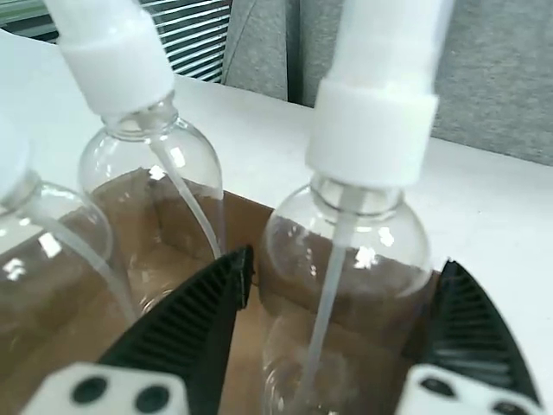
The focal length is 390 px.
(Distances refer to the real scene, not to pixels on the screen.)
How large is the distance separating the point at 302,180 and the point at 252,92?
0.490ft

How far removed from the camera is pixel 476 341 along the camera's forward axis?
86 mm

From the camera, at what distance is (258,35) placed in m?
0.340

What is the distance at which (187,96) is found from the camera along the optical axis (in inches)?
14.95

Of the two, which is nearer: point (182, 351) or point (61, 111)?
point (182, 351)

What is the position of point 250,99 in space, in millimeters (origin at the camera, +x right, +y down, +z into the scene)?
(-34, -104, 374)

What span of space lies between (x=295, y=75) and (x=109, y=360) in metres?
0.321

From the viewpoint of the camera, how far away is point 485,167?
0.922 feet

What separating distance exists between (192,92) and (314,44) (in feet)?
0.439

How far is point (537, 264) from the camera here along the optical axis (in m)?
0.214

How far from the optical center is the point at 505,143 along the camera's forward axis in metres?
0.281

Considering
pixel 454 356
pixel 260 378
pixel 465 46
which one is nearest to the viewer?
pixel 454 356

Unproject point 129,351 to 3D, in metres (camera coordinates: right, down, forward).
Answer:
(-0.033, 0.031, 0.084)

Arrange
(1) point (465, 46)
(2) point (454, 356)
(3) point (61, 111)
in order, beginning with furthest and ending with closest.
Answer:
(3) point (61, 111), (1) point (465, 46), (2) point (454, 356)

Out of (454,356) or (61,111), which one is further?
(61,111)

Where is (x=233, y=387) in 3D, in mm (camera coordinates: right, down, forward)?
(-21, 72, 157)

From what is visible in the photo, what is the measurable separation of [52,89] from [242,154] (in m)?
0.222

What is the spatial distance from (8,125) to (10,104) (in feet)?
0.140

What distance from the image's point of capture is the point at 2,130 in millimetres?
316

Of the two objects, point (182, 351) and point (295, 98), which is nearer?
point (182, 351)

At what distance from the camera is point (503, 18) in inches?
9.42

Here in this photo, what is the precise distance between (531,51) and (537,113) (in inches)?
1.63

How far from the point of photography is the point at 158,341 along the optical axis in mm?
87
